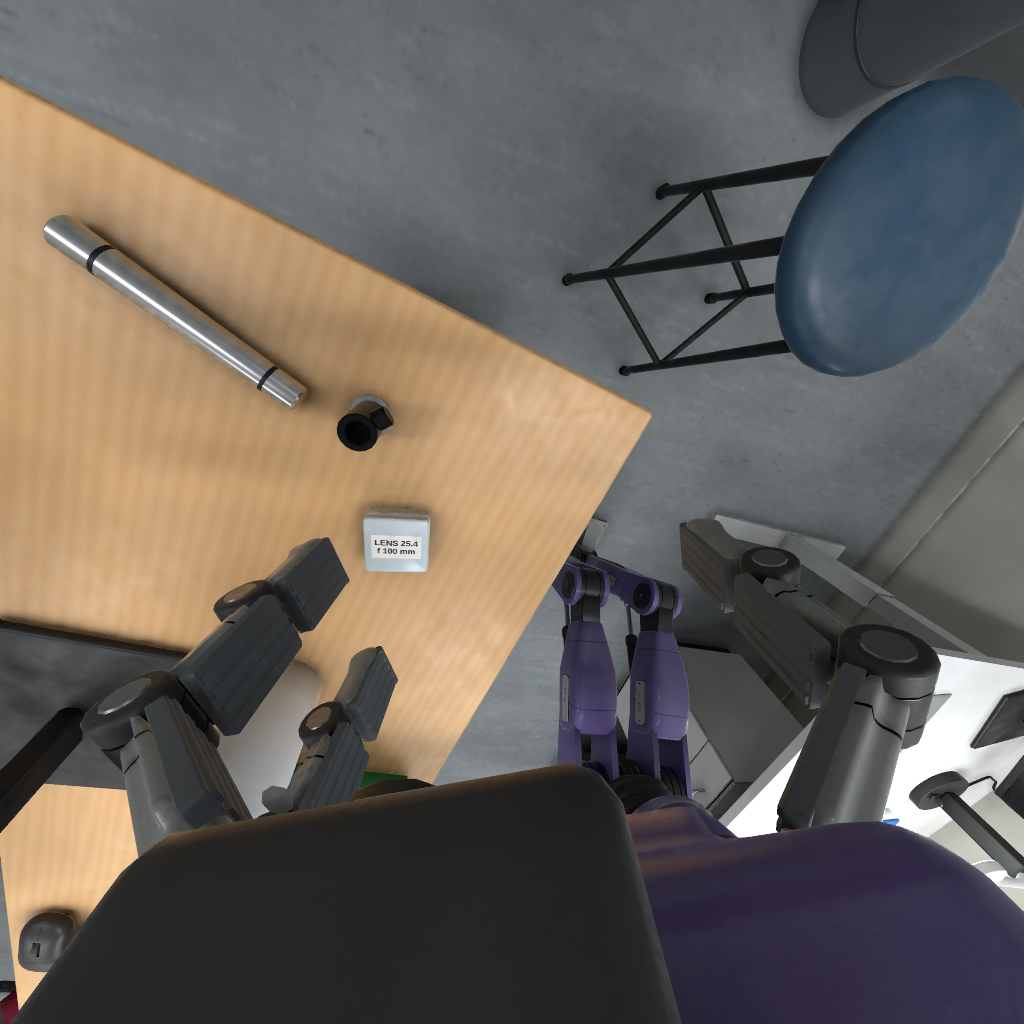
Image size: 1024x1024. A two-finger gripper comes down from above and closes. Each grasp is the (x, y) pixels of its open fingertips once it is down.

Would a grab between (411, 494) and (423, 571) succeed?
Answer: Yes

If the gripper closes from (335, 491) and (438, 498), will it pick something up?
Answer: No

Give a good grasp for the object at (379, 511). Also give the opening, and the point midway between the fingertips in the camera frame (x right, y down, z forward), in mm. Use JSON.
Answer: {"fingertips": [[354, 534], [442, 536]], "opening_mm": 73, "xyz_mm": [-98, 20, 329]}

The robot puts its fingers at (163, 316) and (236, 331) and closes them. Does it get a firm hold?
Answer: No

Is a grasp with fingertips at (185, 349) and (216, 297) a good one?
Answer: Yes

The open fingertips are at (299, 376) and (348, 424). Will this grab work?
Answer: No

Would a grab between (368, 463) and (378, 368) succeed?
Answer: Yes

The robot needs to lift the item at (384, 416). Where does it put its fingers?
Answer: [[361, 385], [383, 451]]

